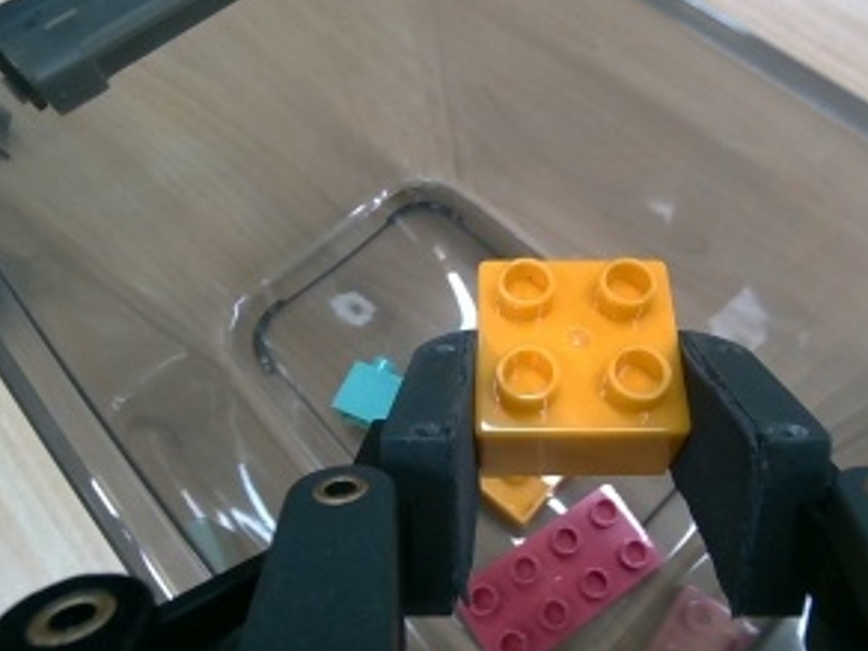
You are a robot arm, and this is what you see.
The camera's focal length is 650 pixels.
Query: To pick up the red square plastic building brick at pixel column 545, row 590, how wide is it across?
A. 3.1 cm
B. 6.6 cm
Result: A. 3.1 cm
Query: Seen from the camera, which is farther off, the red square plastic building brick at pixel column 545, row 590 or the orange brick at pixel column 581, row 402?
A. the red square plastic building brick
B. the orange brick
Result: A. the red square plastic building brick
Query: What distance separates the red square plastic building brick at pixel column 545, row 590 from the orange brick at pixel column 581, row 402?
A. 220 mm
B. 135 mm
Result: B. 135 mm
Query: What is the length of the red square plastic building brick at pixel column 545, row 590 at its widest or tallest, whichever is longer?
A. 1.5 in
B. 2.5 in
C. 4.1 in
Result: B. 2.5 in
